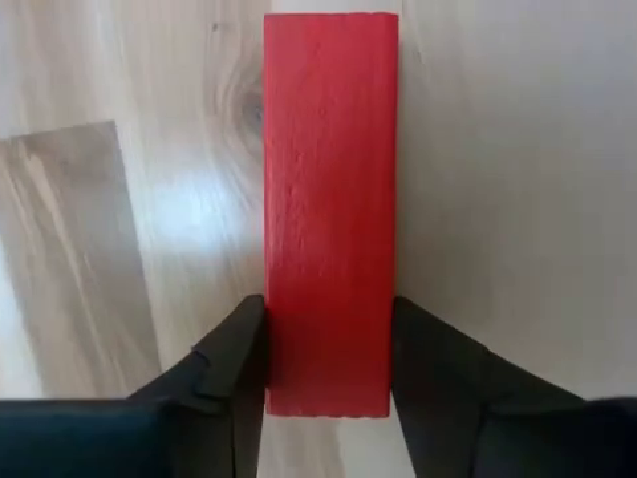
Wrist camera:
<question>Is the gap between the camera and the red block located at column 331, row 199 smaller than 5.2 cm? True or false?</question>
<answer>false</answer>
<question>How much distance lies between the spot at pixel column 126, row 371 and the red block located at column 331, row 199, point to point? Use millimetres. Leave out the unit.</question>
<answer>70</answer>
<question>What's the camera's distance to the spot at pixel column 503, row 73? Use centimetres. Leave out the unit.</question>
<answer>10.4</answer>
